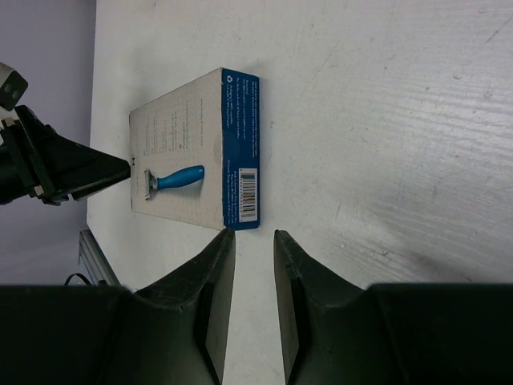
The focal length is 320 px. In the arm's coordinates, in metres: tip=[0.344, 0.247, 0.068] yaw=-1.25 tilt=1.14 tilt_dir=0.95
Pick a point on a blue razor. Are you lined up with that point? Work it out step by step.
Blue razor: pixel (184, 176)
Going straight down, the gripper lands at: (330, 220)
Gap right in the picture: about -0.118 m
Gap up in the picture: about 0.026 m
Picture right, in the arm's axes = (cos(yaw), sin(yaw)) = (cos(-1.25), sin(-1.25)) = (0.315, -0.949)
Picture up, in the arm's axes = (-sin(yaw), cos(yaw)) = (0.949, 0.315)
Move = gap right * picture right + gap up * picture up = -0.118 * (0.315, -0.949) + 0.026 * (0.949, 0.315) = (-0.012, 0.120) m
New position = tip + move = (0.344, 0.247) + (-0.012, 0.120) = (0.332, 0.367) m
Distance to move = sqrt((-0.012)^2 + 0.120^2) = 0.121 m
Lined up (within 0.02 m)? 0.121 >= 0.02, so no
